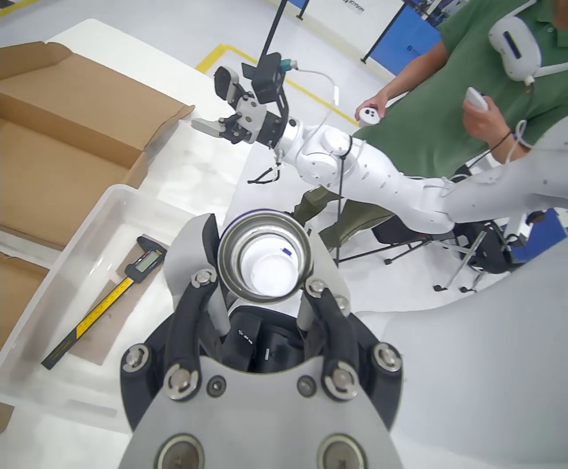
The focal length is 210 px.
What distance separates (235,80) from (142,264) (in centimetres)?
36.7

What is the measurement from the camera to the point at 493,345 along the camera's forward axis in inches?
8.77

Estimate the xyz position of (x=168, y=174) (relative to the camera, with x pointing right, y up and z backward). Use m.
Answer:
(-0.226, 0.140, -0.473)

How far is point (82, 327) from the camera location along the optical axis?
0.987ft

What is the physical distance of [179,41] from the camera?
79.93 inches

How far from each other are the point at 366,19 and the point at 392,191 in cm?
493.1

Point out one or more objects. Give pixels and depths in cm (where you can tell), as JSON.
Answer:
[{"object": "spray can", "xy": [264, 259]}, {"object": "digital caliper", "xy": [107, 302], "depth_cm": 32.7}, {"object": "tray", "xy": [89, 222], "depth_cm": 28.3}]

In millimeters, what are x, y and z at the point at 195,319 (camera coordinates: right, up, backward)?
(-27, -31, -78)

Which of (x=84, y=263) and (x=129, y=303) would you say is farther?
(x=129, y=303)

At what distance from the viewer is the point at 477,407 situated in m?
0.21

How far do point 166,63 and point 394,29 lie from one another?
15.959ft

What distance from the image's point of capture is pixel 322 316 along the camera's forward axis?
3.23 inches

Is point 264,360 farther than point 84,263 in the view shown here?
Yes

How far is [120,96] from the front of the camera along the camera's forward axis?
46.5 centimetres

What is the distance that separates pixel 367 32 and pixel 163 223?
204.10 inches

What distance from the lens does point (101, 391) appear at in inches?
11.33

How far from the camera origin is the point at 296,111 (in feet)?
7.75

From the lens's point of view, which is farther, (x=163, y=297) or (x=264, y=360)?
(x=264, y=360)
